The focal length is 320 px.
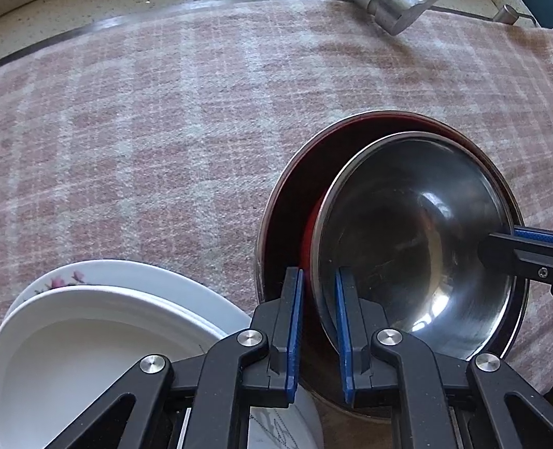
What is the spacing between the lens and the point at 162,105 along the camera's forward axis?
0.196 metres

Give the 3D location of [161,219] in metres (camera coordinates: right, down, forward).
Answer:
(-0.068, -0.002, 0.181)

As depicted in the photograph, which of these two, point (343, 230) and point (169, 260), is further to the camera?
point (169, 260)

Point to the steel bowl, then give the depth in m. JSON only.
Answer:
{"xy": [418, 243], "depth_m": 0.156}

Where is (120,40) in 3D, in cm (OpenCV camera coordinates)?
(-13.3, -14.3, 20.5)

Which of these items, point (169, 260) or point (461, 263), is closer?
point (461, 263)

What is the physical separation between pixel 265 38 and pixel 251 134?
9.1 centimetres

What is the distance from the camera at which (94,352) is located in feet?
0.483

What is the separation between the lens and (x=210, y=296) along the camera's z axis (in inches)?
6.00

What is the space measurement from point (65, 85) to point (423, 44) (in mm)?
320

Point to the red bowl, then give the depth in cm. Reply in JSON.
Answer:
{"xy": [288, 201], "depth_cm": 12.5}

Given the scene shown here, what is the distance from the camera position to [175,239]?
180mm

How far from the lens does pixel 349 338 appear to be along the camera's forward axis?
8.1cm

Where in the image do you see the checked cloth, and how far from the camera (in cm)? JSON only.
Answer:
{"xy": [117, 140], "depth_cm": 18.7}

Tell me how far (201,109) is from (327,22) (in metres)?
0.140

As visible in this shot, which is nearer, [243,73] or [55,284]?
[55,284]

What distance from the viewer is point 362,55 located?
22.9 centimetres

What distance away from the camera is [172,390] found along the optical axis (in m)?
0.070

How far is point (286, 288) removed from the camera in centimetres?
10.6

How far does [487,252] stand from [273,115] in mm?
157
